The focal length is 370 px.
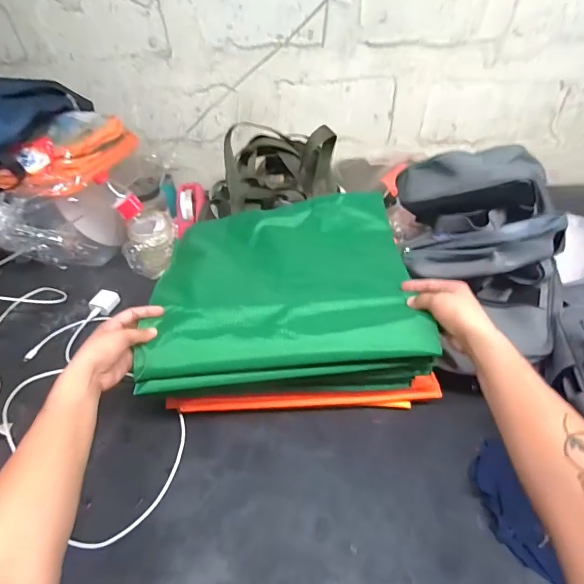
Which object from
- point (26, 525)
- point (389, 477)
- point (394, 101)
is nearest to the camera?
point (26, 525)

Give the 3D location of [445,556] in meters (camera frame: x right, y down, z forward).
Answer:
(0.175, 0.305, 0.420)

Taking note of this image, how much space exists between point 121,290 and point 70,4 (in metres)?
0.715

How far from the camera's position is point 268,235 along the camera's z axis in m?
0.666

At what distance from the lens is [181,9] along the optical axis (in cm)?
91.2

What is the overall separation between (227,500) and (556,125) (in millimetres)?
1158

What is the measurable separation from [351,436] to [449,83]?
2.890ft

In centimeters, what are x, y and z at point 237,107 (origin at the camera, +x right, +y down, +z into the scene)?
(-14.9, -49.7, 102.6)

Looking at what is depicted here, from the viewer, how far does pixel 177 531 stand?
0.444 metres

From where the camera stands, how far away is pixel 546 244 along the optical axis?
1.834ft

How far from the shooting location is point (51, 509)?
0.291m

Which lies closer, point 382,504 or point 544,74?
point 382,504

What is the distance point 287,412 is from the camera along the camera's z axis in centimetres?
57.3

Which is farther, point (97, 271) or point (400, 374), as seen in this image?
point (97, 271)

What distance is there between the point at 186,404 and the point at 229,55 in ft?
2.801

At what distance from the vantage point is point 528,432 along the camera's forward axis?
12.50 inches

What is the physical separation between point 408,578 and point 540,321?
1.263 ft

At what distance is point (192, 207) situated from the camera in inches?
34.50

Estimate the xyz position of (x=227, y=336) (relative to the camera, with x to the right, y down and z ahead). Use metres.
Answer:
(-0.086, 0.059, 0.485)

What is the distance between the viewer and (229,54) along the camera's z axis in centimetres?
95.1

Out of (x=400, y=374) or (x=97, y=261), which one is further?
(x=97, y=261)

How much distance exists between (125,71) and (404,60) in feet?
2.343

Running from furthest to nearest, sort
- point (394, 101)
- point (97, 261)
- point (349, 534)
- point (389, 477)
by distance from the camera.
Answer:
point (394, 101)
point (97, 261)
point (389, 477)
point (349, 534)
